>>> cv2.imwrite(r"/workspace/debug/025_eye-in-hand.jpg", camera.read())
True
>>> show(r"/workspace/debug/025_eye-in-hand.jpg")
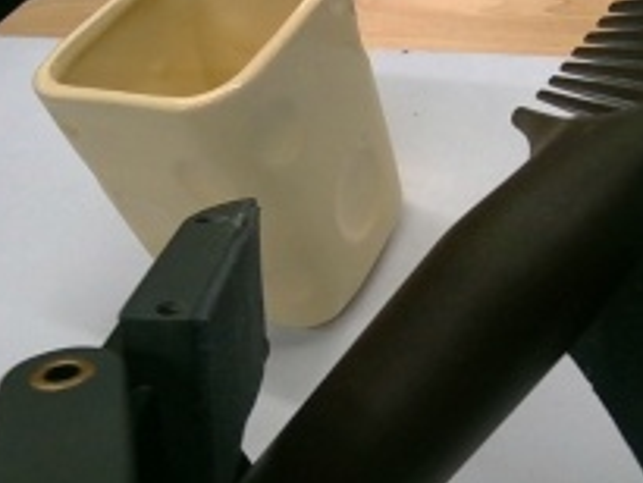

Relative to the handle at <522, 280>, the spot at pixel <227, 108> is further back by 4.3 inches.
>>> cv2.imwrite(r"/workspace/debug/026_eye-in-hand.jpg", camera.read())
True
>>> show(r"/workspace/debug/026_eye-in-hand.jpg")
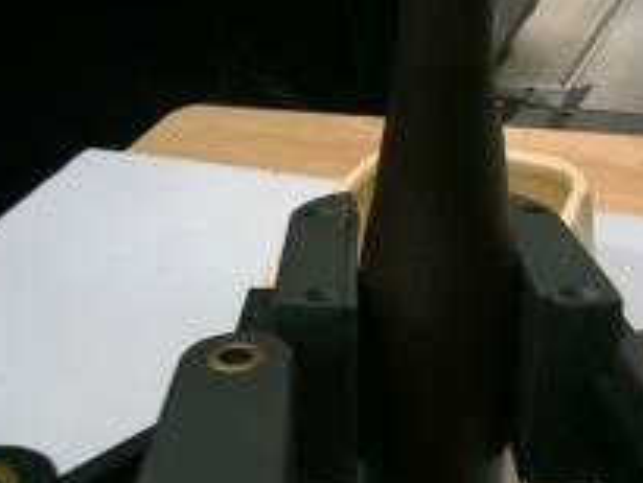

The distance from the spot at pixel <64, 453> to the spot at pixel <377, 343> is 11.3 inches.
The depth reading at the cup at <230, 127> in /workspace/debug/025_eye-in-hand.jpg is 7.3 inches.
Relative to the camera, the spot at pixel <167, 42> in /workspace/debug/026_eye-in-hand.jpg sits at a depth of 55.4 inches.
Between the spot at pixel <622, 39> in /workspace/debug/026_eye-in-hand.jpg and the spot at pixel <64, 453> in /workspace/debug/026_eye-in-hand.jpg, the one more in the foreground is the spot at pixel <64, 453> in /workspace/debug/026_eye-in-hand.jpg.
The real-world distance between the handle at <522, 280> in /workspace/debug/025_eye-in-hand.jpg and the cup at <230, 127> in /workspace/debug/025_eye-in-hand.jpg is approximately 5.0 inches.
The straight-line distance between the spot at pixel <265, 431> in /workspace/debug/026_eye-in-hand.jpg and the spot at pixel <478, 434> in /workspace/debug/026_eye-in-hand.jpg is 1.4 inches.
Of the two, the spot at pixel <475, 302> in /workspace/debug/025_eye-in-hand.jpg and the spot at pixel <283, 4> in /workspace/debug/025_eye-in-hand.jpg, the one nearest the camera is the spot at pixel <475, 302> in /workspace/debug/025_eye-in-hand.jpg.
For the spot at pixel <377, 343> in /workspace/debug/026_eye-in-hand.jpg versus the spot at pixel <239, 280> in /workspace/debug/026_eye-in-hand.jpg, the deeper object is the spot at pixel <239, 280> in /workspace/debug/026_eye-in-hand.jpg.
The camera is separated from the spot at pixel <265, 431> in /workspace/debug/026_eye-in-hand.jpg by 2.5 inches.
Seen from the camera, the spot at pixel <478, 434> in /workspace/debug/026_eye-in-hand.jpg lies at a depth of 3.4 inches.
